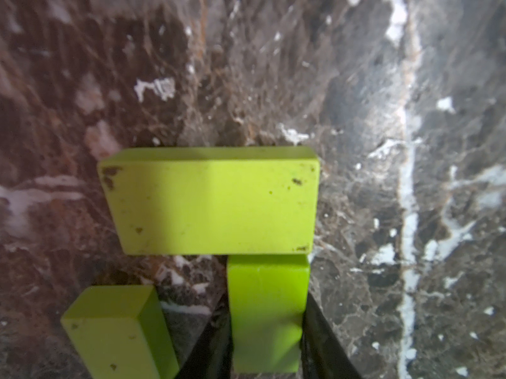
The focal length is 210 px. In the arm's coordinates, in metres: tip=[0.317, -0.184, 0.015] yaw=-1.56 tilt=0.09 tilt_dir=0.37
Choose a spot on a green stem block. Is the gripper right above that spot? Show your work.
Green stem block: pixel (268, 312)
Spot straight below the gripper: (267, 304)
Offset right in the picture ≈ 0.001 m
Offset up in the picture ≈ 0.011 m (measured in the arm's xy plane; from this camera angle, the point appears below the landing spot)
Picture right, in the arm's axes = (cos(yaw), sin(yaw)) = (cos(-1.56), sin(-1.56)) = (0.011, -1.000)
Picture up, in the arm's axes = (-sin(yaw), cos(yaw)) = (1.000, 0.011)
Move = offset right * picture right + offset up * picture up = 0.001 * (0.011, -1.000) + 0.011 * (1.000, 0.011) = (0.011, -0.001) m
Goal = tip + move = (0.317, -0.184) + (0.011, -0.001) = (0.328, -0.185) m
Length of the move = sqrt(0.011^2 + (-0.001)^2) = 0.011 m
Lined up (within 0.02 m)? 0.011 < 0.02, so yes
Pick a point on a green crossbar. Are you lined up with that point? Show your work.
Green crossbar: pixel (212, 201)
Spot straight below the gripper: (267, 304)
Offset right in the picture ≈ -0.014 m
Offset up in the picture ≈ 0.055 m
Picture right, in the arm's axes = (cos(yaw), sin(yaw)) = (cos(-1.56), sin(-1.56)) = (0.011, -1.000)
Picture up, in the arm's axes = (-sin(yaw), cos(yaw)) = (1.000, 0.011)
Move = offset right * picture right + offset up * picture up = -0.014 * (0.011, -1.000) + 0.055 * (1.000, 0.011) = (0.055, 0.015) m
Goal = tip + move = (0.317, -0.184) + (0.055, 0.015) = (0.372, -0.169) m
Length of the move = sqrt(0.055^2 + 0.015^2) = 0.057 m
Lined up (within 0.02 m)? 0.057 >= 0.02, so no
